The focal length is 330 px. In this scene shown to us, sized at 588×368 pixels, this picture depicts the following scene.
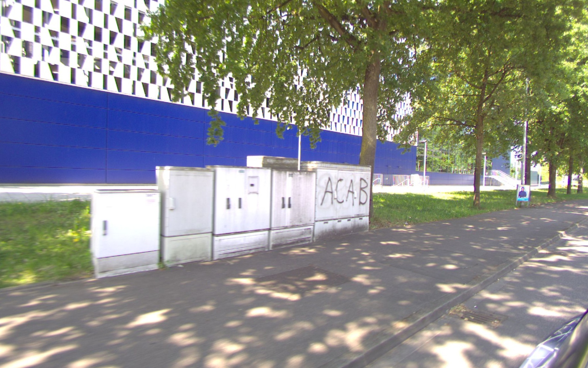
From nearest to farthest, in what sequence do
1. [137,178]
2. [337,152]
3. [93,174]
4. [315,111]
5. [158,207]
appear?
[158,207]
[315,111]
[93,174]
[137,178]
[337,152]

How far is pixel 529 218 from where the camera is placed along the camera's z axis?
13.2m

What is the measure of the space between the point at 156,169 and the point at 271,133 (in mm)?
9181

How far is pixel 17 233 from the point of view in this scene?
559cm

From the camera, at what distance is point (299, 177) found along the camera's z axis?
6509mm

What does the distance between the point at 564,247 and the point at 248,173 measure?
24.9 ft

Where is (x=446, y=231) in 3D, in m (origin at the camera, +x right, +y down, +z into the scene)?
(3.97, 1.19, 8.78)

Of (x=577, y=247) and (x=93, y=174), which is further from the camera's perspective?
(x=93, y=174)

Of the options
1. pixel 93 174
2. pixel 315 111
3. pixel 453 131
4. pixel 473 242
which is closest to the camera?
pixel 473 242

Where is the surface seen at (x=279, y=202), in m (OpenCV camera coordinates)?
(-0.27, 0.33, 6.16)

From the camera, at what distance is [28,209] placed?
7942mm

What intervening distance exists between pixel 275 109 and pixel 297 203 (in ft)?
17.5

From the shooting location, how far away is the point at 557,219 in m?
13.1

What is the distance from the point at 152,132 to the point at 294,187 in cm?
1518

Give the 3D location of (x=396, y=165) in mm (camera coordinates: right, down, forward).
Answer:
(11752, -2021, 38351)

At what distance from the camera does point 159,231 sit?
462 centimetres

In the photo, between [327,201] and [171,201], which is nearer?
[171,201]

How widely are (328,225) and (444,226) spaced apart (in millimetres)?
4455

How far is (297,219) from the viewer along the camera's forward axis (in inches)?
256

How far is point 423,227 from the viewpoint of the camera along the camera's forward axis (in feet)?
30.4

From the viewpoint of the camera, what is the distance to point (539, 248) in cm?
740

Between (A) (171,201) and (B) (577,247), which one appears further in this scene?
(B) (577,247)

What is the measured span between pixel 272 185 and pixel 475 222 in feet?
26.9
